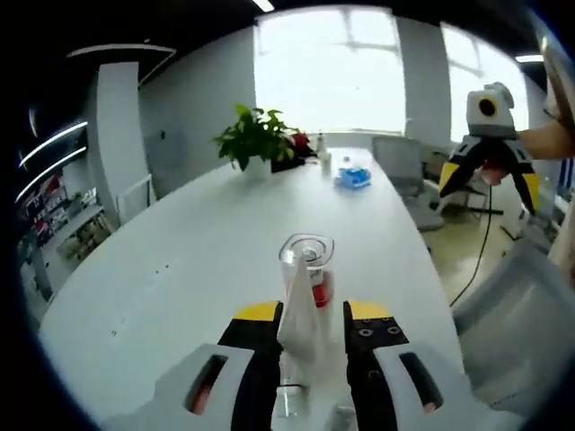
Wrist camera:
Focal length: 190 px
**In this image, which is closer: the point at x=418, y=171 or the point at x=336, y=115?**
point at x=418, y=171

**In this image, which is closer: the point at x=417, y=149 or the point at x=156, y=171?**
point at x=417, y=149

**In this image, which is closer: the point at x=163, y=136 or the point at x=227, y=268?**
point at x=227, y=268

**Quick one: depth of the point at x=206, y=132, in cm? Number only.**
209

